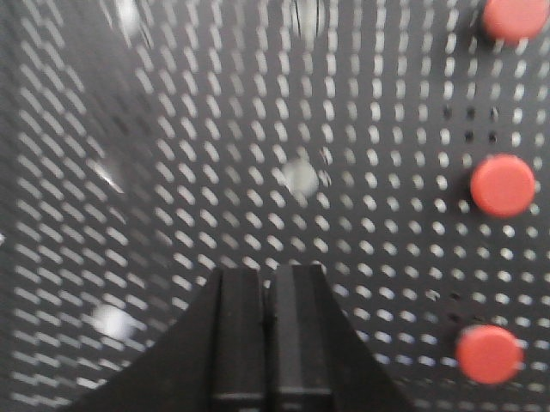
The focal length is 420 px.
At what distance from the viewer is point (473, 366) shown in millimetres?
275

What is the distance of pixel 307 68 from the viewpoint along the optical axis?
0.903 ft

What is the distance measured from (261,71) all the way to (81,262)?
0.607 ft

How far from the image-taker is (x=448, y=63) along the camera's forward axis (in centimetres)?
27.1

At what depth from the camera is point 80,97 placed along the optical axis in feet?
0.978

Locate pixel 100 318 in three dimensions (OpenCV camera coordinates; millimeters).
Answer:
(-119, 94, 307)

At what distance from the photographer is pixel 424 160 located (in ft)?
0.915

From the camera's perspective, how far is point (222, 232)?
29.1 centimetres

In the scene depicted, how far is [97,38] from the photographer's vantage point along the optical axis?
294 millimetres

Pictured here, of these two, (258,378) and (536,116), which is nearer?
(258,378)

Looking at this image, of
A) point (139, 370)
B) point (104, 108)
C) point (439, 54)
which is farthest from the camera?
point (104, 108)

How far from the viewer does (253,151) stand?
28.6 cm

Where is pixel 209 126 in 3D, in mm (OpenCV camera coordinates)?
(-38, -42, 289)

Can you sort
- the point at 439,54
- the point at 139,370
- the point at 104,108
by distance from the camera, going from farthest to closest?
the point at 104,108 > the point at 439,54 > the point at 139,370

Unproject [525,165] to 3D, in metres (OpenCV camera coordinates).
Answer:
(0.157, -0.014, 0.257)

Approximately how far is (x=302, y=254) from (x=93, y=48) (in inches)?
8.00

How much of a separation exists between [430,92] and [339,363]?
0.782 ft

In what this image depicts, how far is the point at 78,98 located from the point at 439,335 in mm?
300

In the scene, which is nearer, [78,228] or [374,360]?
[374,360]

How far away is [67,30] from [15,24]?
0.038m

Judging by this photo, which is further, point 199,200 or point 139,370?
point 199,200

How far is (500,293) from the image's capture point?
0.949 ft

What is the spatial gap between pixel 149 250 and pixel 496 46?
0.264m
